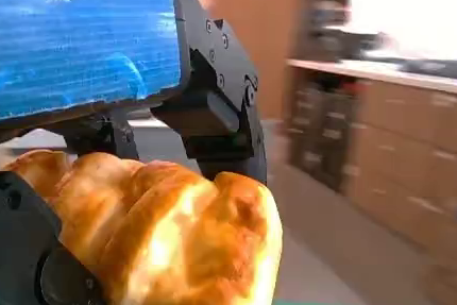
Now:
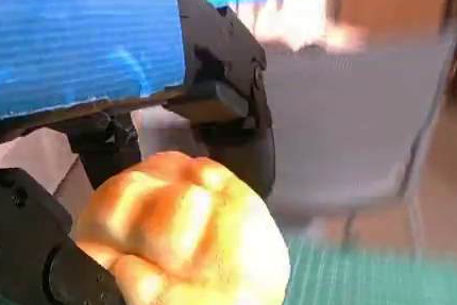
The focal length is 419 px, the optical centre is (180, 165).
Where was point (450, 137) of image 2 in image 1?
[287, 188]
